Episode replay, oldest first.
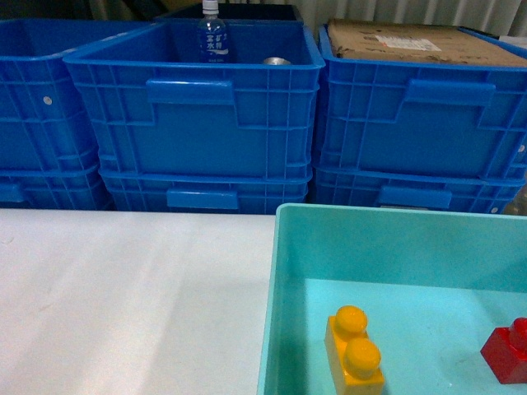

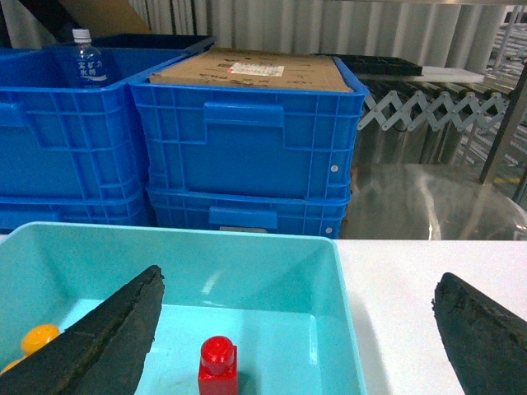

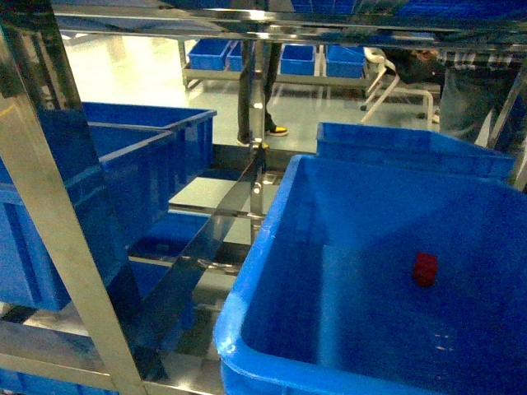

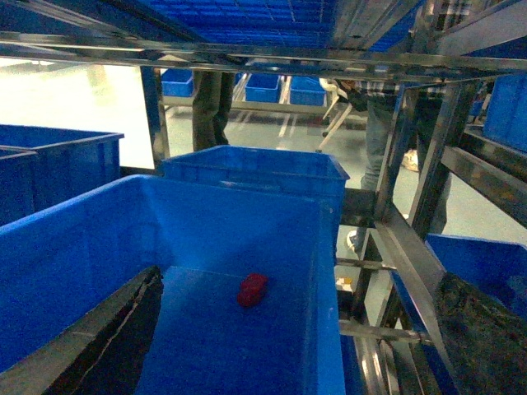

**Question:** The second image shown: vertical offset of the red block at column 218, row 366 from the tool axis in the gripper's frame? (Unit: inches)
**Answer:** Down: 6.4 inches

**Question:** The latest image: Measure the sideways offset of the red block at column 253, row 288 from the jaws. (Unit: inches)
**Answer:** Left: 1.5 inches

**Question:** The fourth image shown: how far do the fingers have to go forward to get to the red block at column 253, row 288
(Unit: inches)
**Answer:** 11.3 inches

